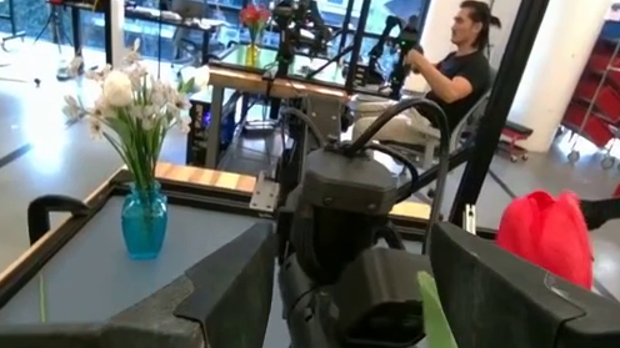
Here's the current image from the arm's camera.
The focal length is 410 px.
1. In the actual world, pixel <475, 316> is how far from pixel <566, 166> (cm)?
516.7 cm
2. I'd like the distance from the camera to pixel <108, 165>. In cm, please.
260.1 cm
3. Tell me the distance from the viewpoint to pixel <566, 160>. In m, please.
4.660 m
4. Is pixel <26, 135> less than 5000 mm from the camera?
yes
